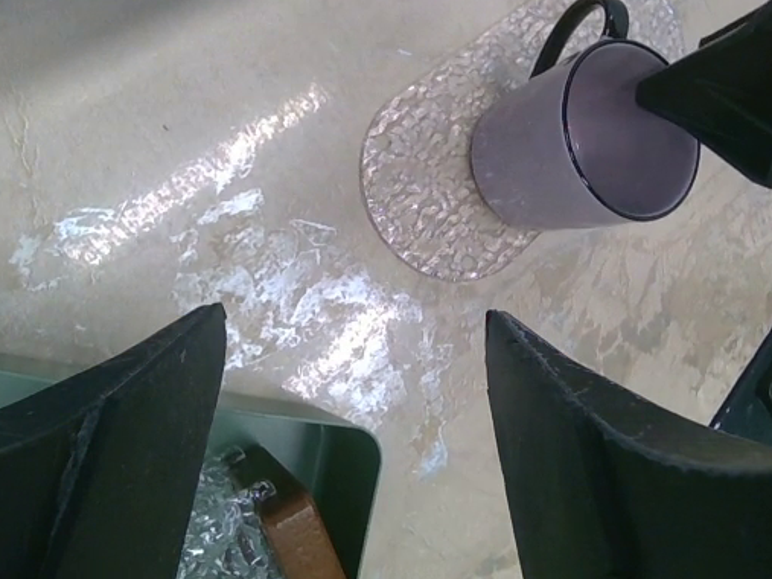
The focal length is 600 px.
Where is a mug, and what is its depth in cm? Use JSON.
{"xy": [567, 153], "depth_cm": 26.6}
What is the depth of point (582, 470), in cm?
7.8
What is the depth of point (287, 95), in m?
0.309
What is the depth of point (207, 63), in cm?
29.4
